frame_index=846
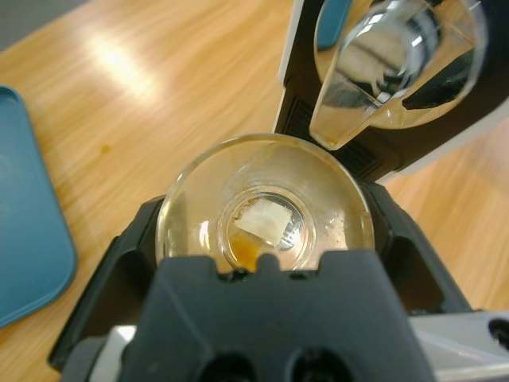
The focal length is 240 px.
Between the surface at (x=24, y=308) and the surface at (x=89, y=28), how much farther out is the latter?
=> 98 millimetres
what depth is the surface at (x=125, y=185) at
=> 233 millimetres
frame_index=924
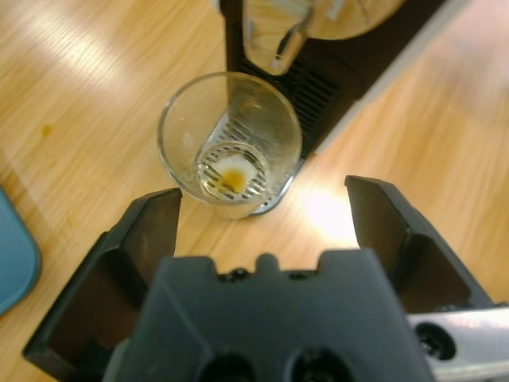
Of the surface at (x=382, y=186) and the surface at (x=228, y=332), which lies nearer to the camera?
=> The surface at (x=228, y=332)
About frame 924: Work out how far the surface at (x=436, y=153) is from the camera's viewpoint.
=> 260 millimetres
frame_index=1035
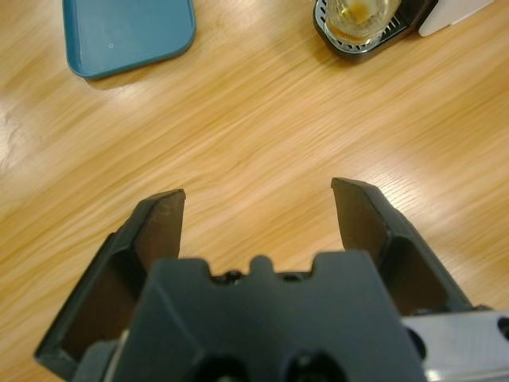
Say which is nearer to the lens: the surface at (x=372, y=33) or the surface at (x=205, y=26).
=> The surface at (x=372, y=33)
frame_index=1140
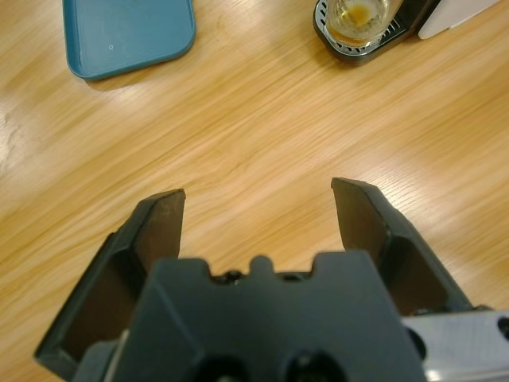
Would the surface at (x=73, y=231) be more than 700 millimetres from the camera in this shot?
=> No
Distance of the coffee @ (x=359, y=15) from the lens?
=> 206 millimetres
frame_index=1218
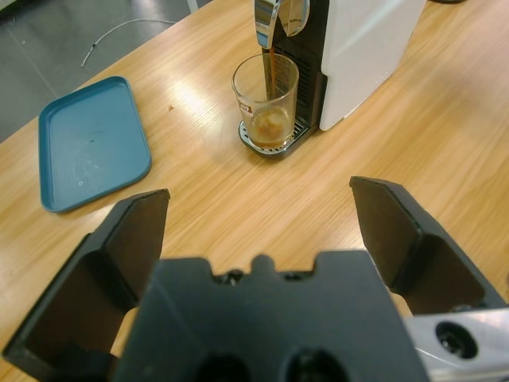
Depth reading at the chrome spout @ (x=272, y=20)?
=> 203 millimetres
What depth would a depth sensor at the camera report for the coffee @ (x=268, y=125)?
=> 274 millimetres
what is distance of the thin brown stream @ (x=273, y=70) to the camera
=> 274 millimetres
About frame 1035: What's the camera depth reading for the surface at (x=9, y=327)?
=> 294 millimetres
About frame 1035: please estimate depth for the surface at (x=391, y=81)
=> 262 millimetres
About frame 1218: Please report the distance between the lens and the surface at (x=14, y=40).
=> 2021 millimetres
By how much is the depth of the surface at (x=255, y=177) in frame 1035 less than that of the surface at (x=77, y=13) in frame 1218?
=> 1783 millimetres
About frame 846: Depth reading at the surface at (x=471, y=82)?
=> 87 millimetres
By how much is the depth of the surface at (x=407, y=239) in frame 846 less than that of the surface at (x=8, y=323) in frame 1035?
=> 219 millimetres
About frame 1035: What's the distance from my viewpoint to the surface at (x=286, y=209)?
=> 267 millimetres
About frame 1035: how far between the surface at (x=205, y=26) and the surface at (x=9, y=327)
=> 459 millimetres
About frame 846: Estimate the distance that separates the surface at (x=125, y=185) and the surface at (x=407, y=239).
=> 241 millimetres
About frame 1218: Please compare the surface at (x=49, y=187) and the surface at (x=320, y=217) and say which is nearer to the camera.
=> The surface at (x=320, y=217)
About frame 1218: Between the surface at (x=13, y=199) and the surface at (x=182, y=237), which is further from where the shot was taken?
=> The surface at (x=13, y=199)
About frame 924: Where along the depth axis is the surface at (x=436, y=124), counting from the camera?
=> 268 millimetres
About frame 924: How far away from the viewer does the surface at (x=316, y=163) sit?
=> 240 millimetres
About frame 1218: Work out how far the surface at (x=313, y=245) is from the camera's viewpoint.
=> 284 millimetres
